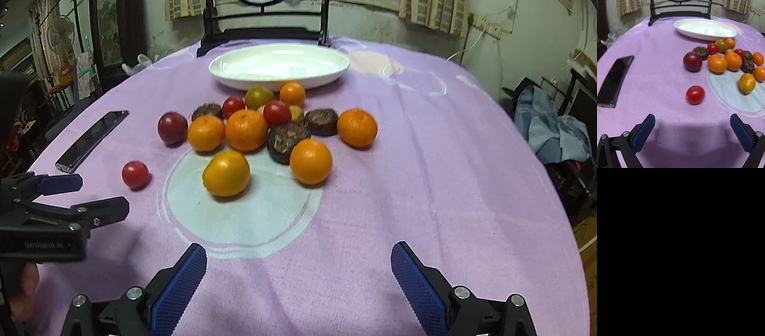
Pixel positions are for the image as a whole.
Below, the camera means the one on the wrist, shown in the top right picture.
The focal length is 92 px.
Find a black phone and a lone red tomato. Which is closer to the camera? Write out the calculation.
Black phone: at (615, 80), depth: about 15.6 cm
Lone red tomato: at (695, 94), depth: about 13.4 cm
Comparison: 13.4 < 15.6
Closer: lone red tomato
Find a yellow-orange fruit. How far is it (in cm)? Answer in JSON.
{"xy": [747, 83], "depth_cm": 14.6}
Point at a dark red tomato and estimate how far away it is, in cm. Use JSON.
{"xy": [692, 61], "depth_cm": 16.8}
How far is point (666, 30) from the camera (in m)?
0.317
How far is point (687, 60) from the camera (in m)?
0.168
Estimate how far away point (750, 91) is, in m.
0.150
